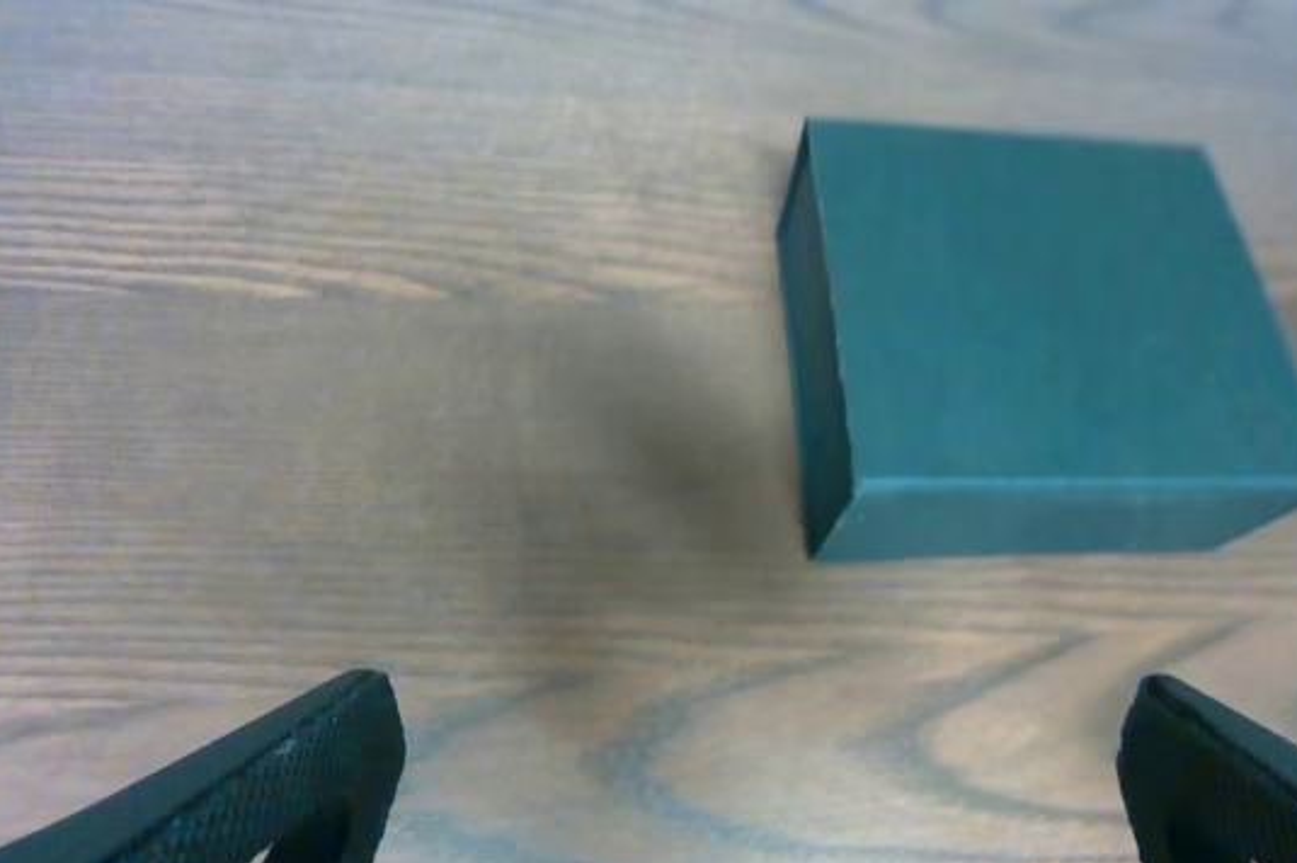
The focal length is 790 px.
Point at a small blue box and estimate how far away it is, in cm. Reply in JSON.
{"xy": [1048, 391], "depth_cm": 30.5}
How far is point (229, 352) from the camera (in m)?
0.347
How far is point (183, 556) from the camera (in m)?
0.307
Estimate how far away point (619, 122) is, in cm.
44.3
